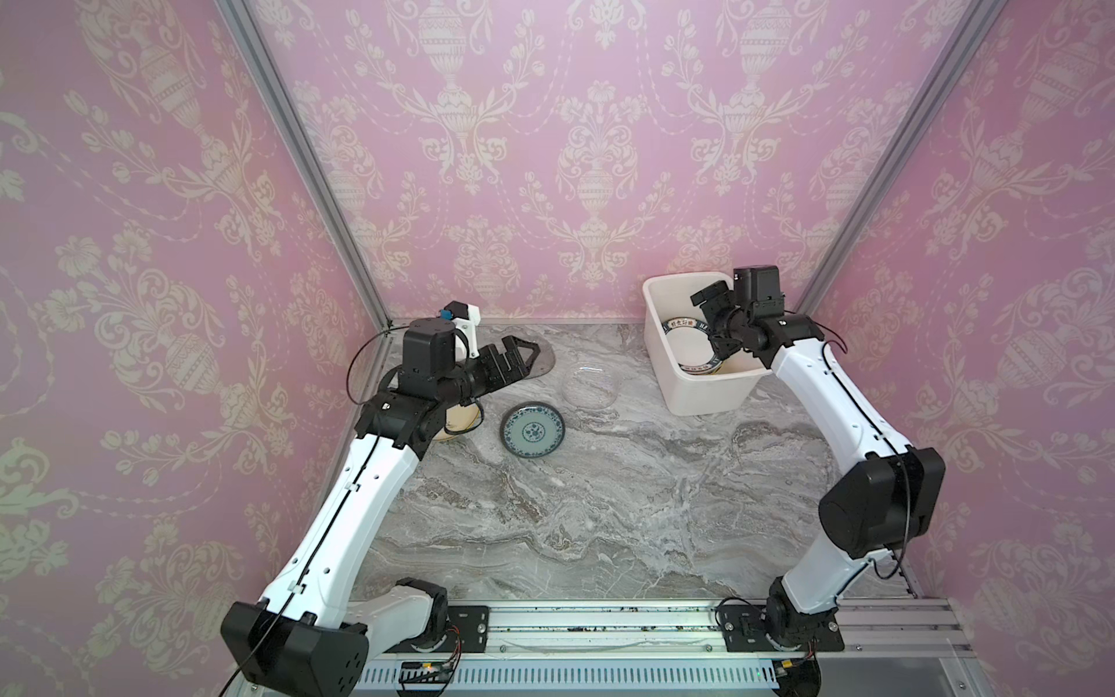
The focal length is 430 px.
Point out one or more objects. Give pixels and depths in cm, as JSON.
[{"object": "clear glass plate", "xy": [589, 388], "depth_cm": 109.2}]
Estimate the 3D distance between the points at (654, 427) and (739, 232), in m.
0.517
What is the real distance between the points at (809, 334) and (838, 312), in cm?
64.1
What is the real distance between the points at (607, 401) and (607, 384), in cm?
5.6
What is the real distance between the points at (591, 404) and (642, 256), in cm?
40.0
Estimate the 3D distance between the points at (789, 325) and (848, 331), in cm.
60.6
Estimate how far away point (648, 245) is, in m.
1.079
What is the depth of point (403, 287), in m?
1.182
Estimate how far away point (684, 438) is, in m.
0.999
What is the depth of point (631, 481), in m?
0.933
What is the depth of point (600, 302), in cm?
123.3
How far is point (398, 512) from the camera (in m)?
0.893
